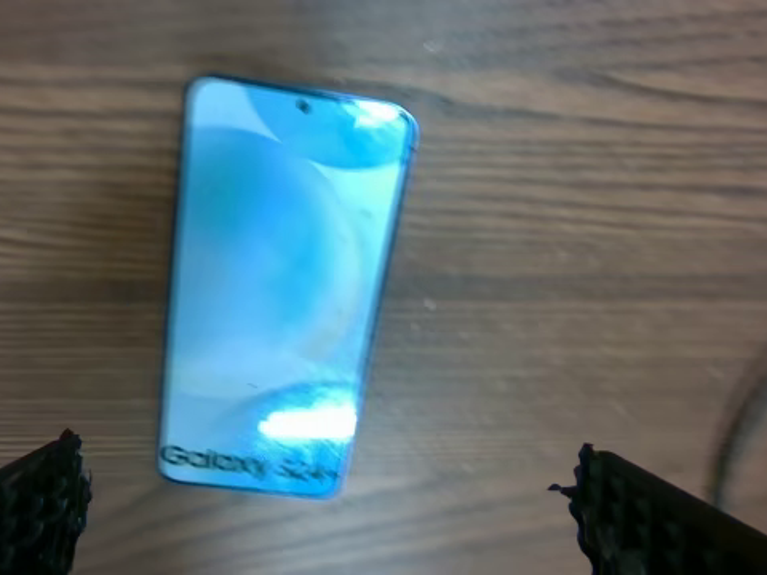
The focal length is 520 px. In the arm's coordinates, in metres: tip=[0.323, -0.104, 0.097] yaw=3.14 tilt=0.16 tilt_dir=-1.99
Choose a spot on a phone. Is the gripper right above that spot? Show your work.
Phone: at (296, 152)
Going straight down, the gripper lands at: (315, 300)
Offset right in the picture ≈ -0.006 m
Offset up in the picture ≈ 0.051 m
Picture right, in the arm's axes = (cos(yaw), sin(yaw)) = (cos(3.14), sin(3.14)) = (-1.000, 0.002)
Picture up, in the arm's axes = (-sin(yaw), cos(yaw)) = (-0.002, -1.000)
Move = offset right × picture right + offset up × picture up = -0.006 × (-1.000, 0.002) + 0.051 × (-0.002, -1.000) = (0.006, -0.051) m
Target = tip + move = (0.323, -0.104) + (0.006, -0.051) = (0.329, -0.155) m
Length of the move = √(0.006² + (-0.051)²) = 0.051 m
Lined up (within 0.02 m)? 0.051 ≥ 0.02, so no
